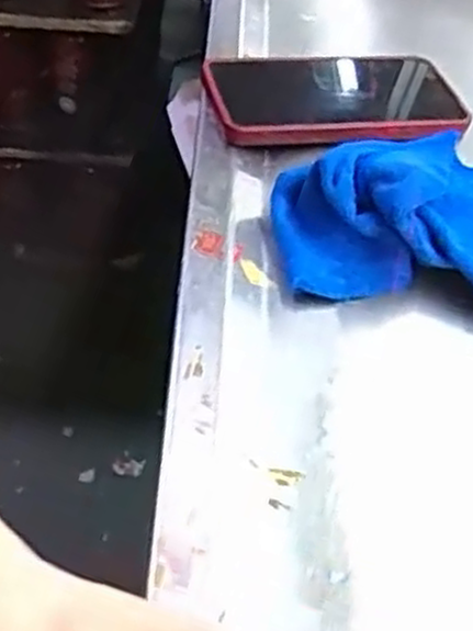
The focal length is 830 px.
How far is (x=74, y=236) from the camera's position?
1.247 metres

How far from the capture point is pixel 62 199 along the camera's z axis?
120.1 centimetres

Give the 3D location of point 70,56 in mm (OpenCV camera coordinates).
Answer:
(-215, -336, 1041)

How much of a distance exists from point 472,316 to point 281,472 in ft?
0.469

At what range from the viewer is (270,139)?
1.701 ft

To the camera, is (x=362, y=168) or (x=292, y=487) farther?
(x=362, y=168)

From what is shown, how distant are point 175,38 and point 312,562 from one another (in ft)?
5.754

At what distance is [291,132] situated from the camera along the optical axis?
1.688ft

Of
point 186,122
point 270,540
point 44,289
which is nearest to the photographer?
point 270,540

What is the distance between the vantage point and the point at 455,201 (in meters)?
0.460

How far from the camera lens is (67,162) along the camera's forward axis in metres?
1.150

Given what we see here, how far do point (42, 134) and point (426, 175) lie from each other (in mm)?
794

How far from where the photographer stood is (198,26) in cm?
191.5

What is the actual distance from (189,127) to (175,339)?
1.993 ft

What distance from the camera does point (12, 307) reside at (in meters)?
1.331

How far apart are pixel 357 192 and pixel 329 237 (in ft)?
0.107

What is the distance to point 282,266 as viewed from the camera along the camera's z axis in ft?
1.472

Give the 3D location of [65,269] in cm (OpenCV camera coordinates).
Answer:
(-26.7, -7.1, 128.7)

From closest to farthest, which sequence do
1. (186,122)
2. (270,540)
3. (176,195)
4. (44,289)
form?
(270,540), (186,122), (176,195), (44,289)

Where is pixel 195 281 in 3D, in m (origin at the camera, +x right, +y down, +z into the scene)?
(-0.021, -0.018, 0.435)

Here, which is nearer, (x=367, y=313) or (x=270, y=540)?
(x=270, y=540)

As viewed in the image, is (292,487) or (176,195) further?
(176,195)

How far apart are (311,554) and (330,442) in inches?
2.15
